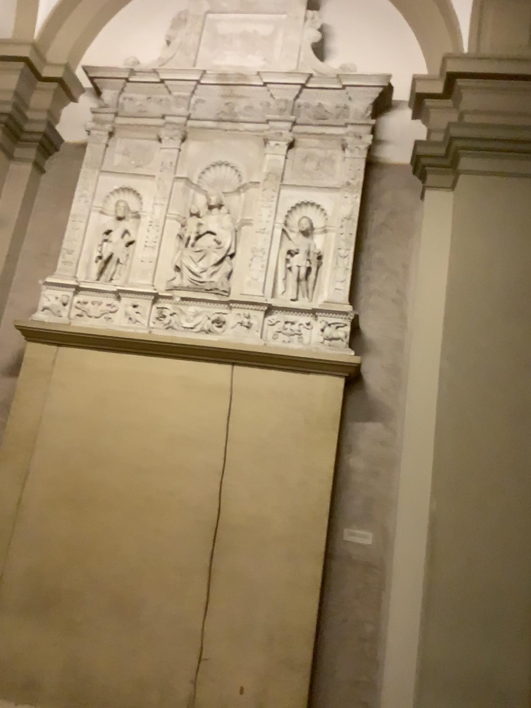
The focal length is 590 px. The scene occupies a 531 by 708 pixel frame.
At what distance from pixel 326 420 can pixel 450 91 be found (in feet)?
7.81

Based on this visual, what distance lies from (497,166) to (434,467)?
1.95 meters

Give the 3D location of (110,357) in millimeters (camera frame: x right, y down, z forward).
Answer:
(-1029, 31, 3859)

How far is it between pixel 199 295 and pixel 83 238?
101cm

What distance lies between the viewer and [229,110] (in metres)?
4.34

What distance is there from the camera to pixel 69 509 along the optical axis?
3625 mm

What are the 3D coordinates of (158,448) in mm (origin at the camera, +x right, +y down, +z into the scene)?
(-683, 601, 3664)

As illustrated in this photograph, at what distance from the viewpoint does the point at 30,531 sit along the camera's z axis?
142 inches

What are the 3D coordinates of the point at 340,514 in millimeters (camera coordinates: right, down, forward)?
(461, 1019, 3670)

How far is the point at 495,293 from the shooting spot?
3477 millimetres

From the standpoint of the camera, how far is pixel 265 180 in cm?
418

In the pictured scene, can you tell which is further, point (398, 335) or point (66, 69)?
point (66, 69)

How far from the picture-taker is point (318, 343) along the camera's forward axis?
3746 millimetres

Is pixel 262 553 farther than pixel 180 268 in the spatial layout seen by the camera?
No

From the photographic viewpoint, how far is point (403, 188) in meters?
4.21

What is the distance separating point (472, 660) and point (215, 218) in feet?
10.3

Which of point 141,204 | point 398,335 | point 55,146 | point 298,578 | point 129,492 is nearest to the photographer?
point 298,578

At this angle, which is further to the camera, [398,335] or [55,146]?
[55,146]

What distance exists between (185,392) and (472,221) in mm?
2131

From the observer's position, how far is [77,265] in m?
4.13

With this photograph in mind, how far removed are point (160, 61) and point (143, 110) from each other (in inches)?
15.8

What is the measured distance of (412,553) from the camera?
3.37 m

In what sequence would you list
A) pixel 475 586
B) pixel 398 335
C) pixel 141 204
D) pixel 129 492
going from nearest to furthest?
1. pixel 475 586
2. pixel 129 492
3. pixel 398 335
4. pixel 141 204
